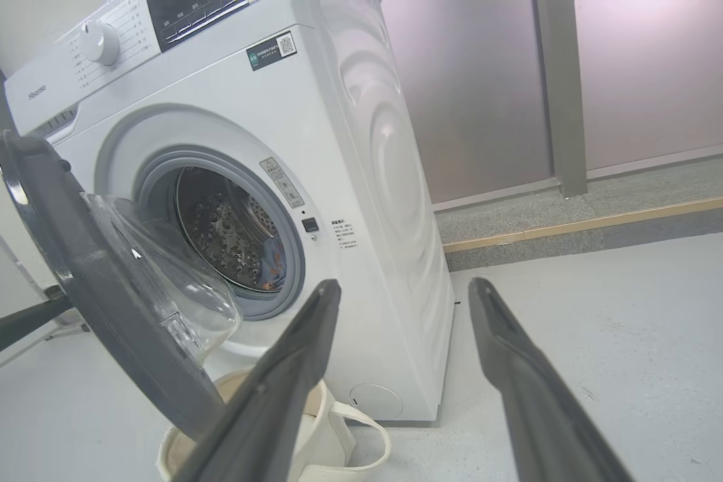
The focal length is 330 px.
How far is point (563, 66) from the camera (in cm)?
106.1
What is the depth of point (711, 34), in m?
0.990
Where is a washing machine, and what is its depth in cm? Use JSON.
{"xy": [218, 111], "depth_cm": 44.7}
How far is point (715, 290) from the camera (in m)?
0.788
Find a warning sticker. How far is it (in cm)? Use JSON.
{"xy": [269, 165], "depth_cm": 47.9}
